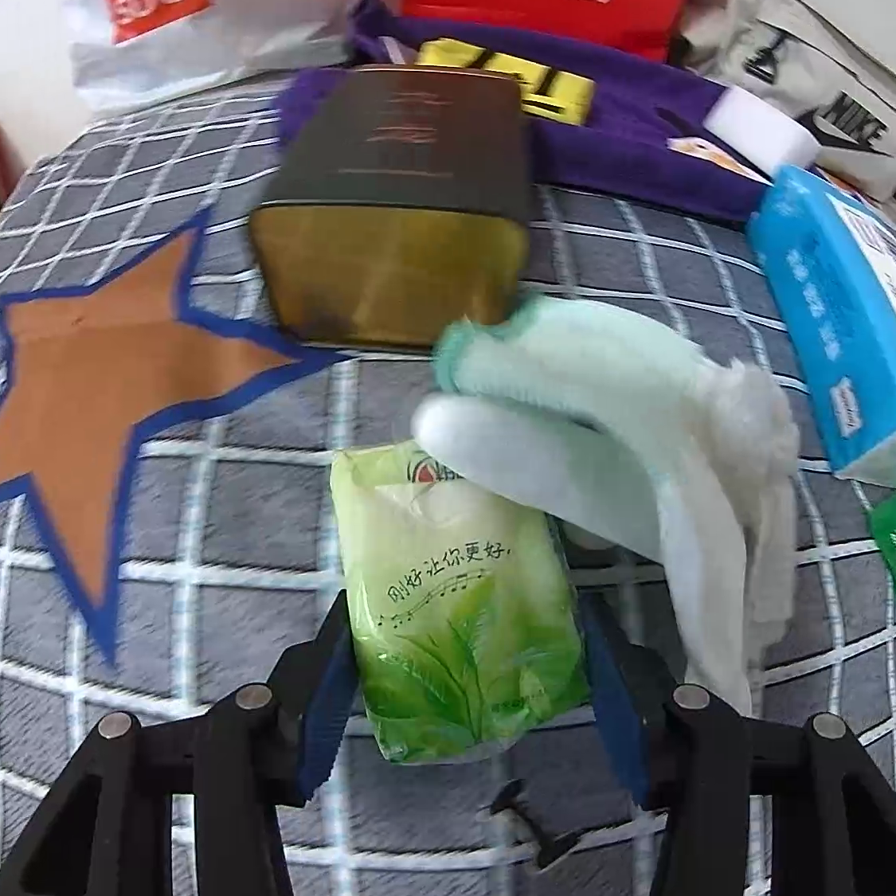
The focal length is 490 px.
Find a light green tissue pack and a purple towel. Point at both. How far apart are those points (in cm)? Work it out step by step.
Light green tissue pack: at (459, 595), depth ≈ 10.4 cm
Purple towel: at (644, 103), depth ≈ 27.8 cm
Gap across the image ≈ 34.4 cm
Depth gap = 27.8 - 10.4 = 17.4 cm
Distance = √(gap across the image² + depth gap²) = √(34.4² + 17.4²) = 38.6 cm
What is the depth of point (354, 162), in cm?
11.3
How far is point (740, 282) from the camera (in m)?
0.205
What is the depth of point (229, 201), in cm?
18.7
